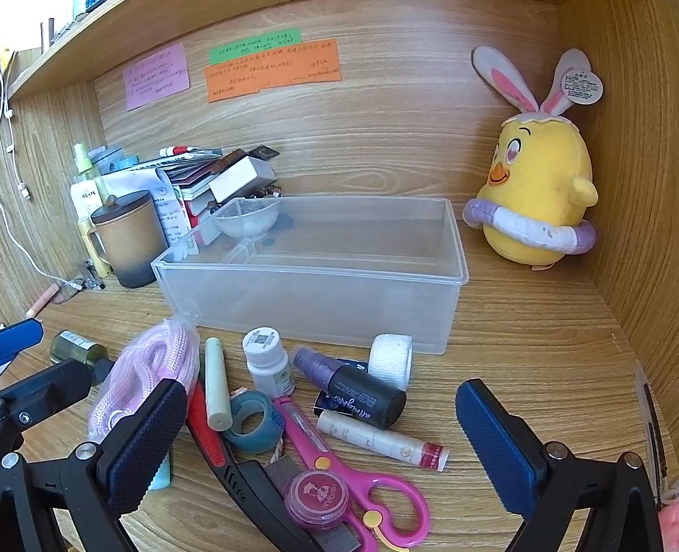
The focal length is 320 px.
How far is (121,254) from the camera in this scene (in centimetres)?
33.9

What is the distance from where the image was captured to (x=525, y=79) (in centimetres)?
31.5

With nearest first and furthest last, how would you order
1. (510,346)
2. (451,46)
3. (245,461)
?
(245,461), (510,346), (451,46)

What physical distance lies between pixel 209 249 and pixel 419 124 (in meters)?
0.317

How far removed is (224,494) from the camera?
0.493 ft

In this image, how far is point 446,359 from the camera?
0.770 ft

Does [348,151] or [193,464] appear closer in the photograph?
[193,464]

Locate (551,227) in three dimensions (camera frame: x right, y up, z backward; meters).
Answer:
(0.200, 0.048, -0.249)

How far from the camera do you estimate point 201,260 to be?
316 millimetres

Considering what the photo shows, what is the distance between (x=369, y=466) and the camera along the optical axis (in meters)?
0.166

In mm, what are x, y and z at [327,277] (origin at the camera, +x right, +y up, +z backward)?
(-8, -1, -218)

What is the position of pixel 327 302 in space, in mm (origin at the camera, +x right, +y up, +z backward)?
(-9, -20, -234)

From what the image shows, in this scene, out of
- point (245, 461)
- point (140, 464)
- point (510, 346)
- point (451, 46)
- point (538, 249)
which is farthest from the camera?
point (451, 46)

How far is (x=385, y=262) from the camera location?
0.362 m

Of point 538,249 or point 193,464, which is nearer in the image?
point 193,464

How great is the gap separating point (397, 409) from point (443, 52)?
41.8cm

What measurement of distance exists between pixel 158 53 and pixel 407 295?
539mm

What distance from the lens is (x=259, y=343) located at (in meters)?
0.198

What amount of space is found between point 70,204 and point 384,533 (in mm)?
635

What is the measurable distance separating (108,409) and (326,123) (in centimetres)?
42.3

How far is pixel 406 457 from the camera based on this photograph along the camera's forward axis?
6.21 inches

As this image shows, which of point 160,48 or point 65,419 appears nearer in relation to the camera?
point 65,419

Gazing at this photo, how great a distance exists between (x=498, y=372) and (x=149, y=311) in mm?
362
